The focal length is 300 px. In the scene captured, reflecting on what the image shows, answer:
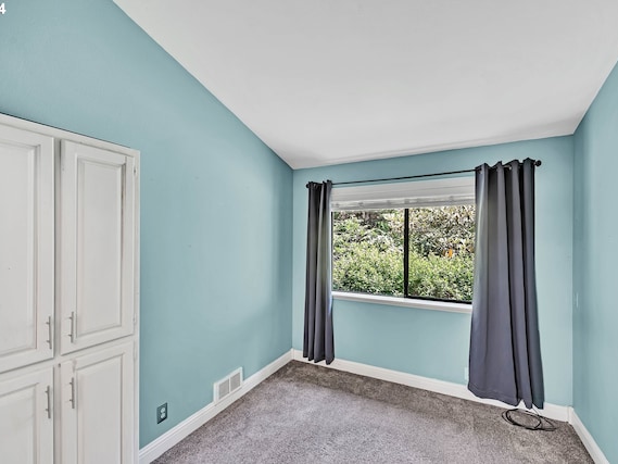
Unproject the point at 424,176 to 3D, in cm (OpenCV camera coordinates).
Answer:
(108, -52, 284)

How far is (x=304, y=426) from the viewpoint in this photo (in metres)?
2.26

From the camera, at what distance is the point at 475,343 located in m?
2.50

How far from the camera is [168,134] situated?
2.03 meters

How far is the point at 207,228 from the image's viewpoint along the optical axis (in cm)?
236

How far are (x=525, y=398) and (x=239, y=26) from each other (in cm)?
324

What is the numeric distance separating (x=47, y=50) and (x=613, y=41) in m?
2.75

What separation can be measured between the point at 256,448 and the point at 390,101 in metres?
2.56

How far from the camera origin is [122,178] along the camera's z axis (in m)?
1.49

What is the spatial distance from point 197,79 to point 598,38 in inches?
93.0

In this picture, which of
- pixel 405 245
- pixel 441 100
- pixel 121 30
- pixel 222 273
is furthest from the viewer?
pixel 405 245

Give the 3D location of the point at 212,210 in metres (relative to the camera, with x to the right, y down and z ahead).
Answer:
(-0.78, -0.18, 2.41)

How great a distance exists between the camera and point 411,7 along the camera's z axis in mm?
1422

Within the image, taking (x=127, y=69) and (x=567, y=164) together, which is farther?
(x=567, y=164)

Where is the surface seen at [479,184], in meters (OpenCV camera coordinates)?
(1.43, -0.40, 2.55)

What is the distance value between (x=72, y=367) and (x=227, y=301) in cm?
132

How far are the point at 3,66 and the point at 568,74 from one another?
2.85 m

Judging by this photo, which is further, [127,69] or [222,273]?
[222,273]

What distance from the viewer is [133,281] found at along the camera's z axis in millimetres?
1534

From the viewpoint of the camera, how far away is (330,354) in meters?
3.13

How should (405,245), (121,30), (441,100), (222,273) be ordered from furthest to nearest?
(405,245) → (222,273) → (441,100) → (121,30)

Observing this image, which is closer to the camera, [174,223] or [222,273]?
[174,223]

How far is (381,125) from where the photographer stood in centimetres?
246
